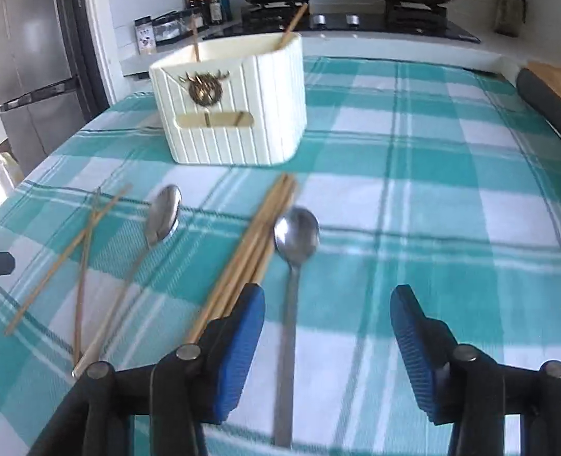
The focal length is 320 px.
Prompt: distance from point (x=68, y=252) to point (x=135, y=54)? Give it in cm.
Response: Roughly 79.0 centimetres.

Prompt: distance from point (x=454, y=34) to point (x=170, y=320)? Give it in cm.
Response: Roughly 86.5 centimetres.

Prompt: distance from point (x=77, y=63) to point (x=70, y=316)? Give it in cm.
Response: Roughly 86.8 centimetres.

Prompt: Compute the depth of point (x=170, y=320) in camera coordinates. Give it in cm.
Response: Roughly 21.6 centimetres.

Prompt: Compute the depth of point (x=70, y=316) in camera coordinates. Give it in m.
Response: Roughly 0.224 metres.

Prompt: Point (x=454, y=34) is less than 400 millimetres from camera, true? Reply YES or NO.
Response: NO.

